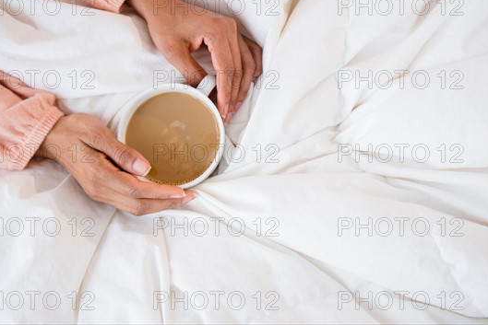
Query: Give me the depth of the sweater cuff near (36, 137). [centimeters]
Result: 71.4 centimeters.
Query: Estimate the camera's range to the white ceramic mug near (187, 90). [centimeters]
Result: 74.4 centimeters.
Query: How far back from the lens is the point at (372, 181)? [centimeters]
Result: 71.1 centimeters.
Query: What's the length of the vector from the coffee in mug near (174, 136) to the point at (409, 253)? [centimeters]
Result: 24.6 centimeters.
Query: distance from the sweater cuff near (36, 137) to the white ceramic mug near (187, 90)? [centimeters]
Result: 14.9 centimeters.
